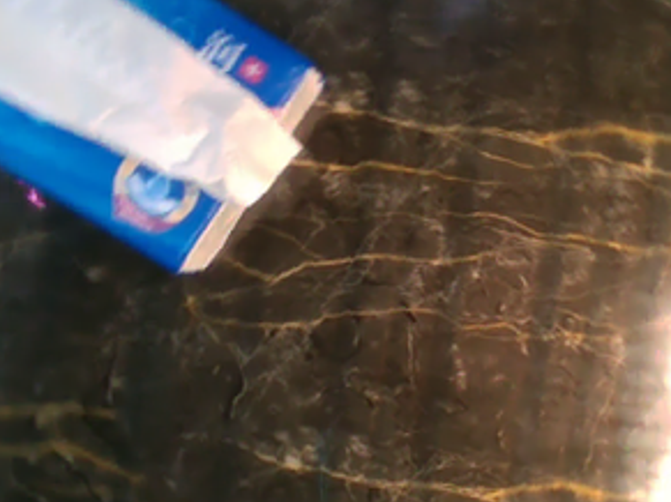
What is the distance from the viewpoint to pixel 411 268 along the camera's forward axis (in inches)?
16.67

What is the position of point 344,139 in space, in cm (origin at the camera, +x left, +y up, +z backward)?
(-0.4, 4.6, -42.5)

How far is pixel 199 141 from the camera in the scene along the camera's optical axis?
1.227 feet

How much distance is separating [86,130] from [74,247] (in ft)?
0.228

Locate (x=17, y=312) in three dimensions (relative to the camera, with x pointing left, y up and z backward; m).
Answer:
(0.127, -0.025, -0.434)

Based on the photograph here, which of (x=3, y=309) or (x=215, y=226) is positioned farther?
(x=3, y=309)

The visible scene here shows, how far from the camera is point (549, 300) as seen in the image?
42.0 centimetres

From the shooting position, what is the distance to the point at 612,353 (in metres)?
0.418

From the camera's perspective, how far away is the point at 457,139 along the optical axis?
0.421 meters

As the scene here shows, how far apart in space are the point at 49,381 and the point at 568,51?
9.80 inches

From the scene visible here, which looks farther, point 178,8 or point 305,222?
point 305,222

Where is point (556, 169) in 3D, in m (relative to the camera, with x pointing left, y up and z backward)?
(-0.090, 0.033, -0.419)

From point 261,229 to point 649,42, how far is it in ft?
0.575

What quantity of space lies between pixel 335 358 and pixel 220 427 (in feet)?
0.178

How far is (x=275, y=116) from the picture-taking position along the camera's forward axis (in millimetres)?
383

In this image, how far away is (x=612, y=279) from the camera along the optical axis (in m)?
0.418

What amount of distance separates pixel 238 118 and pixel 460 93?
0.098 meters

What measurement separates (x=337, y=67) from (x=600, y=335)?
0.153 metres

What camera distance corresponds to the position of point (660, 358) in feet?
1.367

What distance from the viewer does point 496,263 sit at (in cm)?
42.1
